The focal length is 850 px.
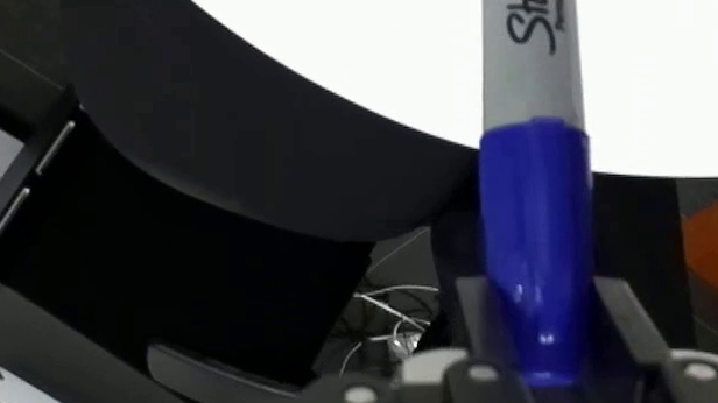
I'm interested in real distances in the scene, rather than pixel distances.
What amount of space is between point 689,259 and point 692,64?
129.7 centimetres

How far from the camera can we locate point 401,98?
1.481 feet

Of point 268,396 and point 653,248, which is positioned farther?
point 268,396

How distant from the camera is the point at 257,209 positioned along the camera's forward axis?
95.5 cm

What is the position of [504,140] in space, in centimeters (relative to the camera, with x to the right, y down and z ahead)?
(2.9, -1.2, 17.2)

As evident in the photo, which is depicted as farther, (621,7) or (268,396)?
(268,396)

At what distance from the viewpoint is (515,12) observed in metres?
0.181

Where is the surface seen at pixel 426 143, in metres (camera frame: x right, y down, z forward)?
(0.065, -0.055, 0.827)

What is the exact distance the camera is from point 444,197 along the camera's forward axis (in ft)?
2.933

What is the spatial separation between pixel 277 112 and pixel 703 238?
39.96 inches

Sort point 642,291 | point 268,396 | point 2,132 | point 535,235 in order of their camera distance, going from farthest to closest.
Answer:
point 2,132
point 268,396
point 642,291
point 535,235

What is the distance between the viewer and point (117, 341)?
1.124 m

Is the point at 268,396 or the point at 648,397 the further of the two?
the point at 268,396

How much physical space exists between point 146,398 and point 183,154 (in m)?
0.462

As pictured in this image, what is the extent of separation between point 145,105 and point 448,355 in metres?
0.787

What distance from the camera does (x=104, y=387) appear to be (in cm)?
122.4

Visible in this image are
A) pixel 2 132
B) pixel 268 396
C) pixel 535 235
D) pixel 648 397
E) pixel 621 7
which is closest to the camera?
pixel 648 397

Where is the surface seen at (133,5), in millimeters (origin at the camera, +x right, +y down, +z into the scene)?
(-205, -178, 795)

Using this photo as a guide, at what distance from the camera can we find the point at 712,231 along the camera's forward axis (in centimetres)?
152.7

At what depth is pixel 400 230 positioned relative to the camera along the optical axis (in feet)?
3.061

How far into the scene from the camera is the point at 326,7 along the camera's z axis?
0.425 meters

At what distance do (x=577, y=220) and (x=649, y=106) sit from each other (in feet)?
0.904

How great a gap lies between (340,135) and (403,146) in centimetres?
6.3
